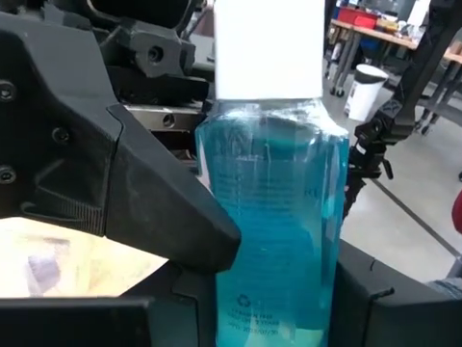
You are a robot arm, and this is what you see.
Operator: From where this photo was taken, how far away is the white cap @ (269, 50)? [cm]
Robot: Approximately 6.8 centimeters.
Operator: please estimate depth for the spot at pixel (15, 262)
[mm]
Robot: Close to 351 millimeters.
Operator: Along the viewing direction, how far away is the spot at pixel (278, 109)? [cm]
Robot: It's 6.6 centimeters away.
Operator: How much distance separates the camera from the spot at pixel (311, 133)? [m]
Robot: 0.062 meters or so.
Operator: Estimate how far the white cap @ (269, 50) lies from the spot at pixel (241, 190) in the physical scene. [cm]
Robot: Around 3.1 centimeters.
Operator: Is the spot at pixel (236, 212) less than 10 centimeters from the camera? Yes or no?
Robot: yes
